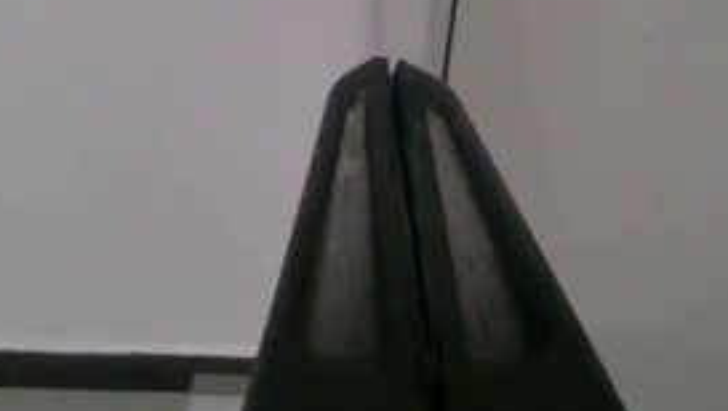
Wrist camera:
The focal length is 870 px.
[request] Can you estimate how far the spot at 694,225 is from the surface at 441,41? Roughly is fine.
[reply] 16 centimeters
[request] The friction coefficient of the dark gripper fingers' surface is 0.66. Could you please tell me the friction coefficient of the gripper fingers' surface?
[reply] The friction coefficient of the gripper fingers' surface is 0.66.
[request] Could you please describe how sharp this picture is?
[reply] The picture is rather soft and blurry, with little fine detail.
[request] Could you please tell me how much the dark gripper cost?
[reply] I'm sorry, but the gripper's price can't be told from this photo.
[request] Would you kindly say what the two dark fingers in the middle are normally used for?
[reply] Gripping and holding objects.
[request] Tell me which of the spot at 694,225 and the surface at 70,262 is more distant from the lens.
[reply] the surface at 70,262
